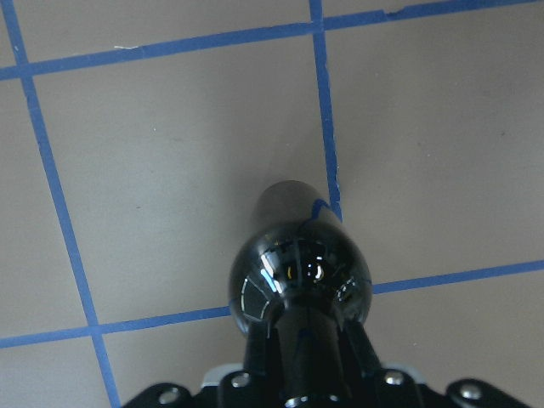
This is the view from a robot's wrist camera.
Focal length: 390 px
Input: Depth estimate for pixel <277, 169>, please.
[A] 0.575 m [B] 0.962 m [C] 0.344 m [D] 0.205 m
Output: C
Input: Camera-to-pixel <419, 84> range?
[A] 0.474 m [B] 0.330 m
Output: B
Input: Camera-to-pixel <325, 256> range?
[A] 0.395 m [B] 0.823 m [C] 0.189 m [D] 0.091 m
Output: C
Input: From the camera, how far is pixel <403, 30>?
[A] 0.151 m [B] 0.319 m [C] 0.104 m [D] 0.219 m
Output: B
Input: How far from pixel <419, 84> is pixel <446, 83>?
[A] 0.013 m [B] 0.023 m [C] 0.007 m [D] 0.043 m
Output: B
